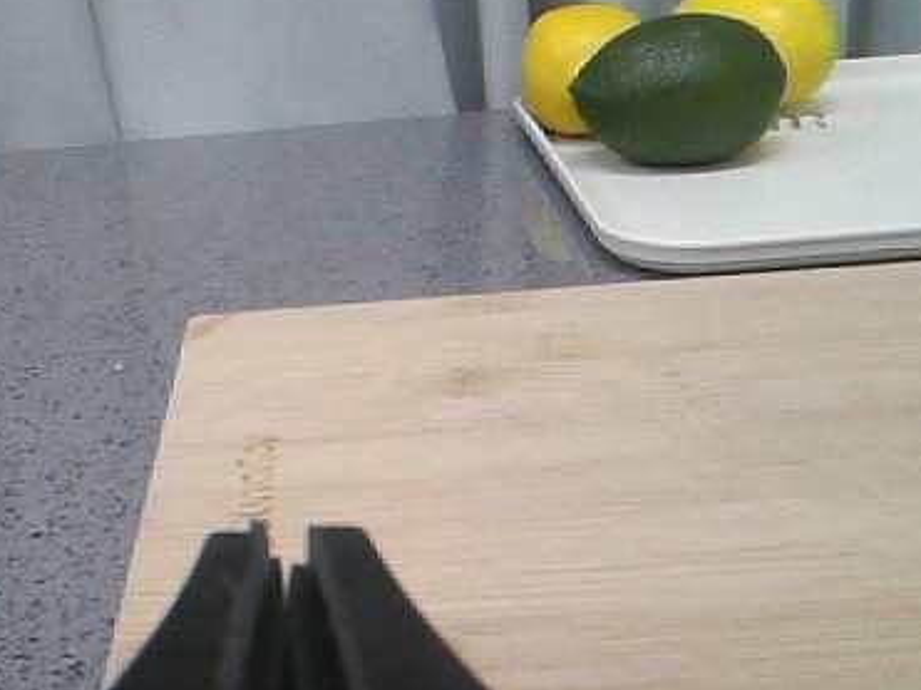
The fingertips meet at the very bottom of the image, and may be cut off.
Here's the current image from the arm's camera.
Would the gripper have to move left or right to meet the wooden cutting board at pixel (743, 527)?
right

How far ahead, along the approach direction, is the wooden cutting board at pixel (743, 527) from the gripper fingers?
12.2 centimeters

